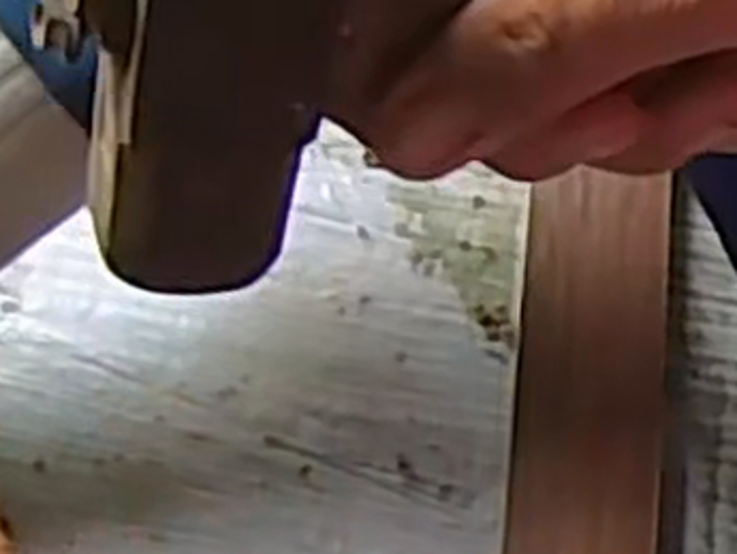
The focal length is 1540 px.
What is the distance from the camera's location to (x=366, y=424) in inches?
21.09

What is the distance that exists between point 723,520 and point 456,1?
0.328m

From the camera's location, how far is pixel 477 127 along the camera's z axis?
0.239m

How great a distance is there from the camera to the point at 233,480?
528 mm

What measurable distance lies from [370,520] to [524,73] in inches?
12.23

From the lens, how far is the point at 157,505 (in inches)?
20.58

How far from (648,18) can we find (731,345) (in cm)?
33.4

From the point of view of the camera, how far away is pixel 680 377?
1.781 feet

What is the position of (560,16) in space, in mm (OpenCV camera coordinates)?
(29, -39, 231)

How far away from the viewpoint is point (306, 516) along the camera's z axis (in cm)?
52.3

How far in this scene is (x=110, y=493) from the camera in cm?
52.4

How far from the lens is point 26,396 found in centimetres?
53.7

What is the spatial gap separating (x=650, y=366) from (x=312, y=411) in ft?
0.392

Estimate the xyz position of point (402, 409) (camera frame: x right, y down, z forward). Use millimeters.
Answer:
(12, 46, 538)

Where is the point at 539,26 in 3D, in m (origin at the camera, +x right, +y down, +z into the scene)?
(0.026, -0.038, 0.232)

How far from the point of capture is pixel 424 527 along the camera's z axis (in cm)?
52.2

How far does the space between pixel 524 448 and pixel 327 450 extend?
2.67 inches
